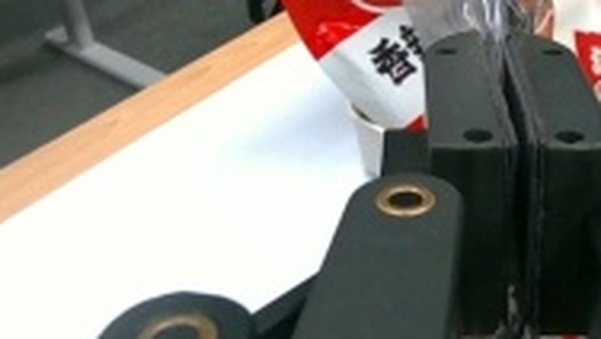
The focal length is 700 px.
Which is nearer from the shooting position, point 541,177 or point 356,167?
point 541,177

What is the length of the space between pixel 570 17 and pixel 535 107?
0.054 meters

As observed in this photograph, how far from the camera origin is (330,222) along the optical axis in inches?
16.13

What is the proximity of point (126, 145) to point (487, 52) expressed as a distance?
43.2 cm

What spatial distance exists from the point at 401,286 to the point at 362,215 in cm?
1.1

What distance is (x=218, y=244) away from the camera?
40.9 centimetres

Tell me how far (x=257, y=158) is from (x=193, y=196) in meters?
0.049

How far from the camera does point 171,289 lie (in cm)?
38.9

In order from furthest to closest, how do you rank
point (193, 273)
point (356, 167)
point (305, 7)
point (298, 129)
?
1. point (298, 129)
2. point (356, 167)
3. point (193, 273)
4. point (305, 7)

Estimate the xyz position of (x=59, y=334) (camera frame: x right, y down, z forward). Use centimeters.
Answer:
(-11.4, 7.9, 37.6)

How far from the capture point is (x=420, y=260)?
0.065 metres

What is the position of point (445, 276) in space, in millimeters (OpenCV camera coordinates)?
(13, 10, 63)

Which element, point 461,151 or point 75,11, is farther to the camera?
point 75,11

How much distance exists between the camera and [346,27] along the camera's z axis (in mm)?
382

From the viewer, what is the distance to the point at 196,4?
2158mm

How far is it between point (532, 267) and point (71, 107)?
1794mm

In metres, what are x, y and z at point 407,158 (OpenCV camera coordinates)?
(0.014, -0.001, 0.092)

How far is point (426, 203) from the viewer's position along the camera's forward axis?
0.239 feet

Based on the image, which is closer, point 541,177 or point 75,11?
point 541,177

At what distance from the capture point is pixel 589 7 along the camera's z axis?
128mm

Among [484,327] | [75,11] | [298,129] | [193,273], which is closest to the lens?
[484,327]

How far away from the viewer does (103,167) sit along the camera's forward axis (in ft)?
1.572

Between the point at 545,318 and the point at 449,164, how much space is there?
2.5 centimetres
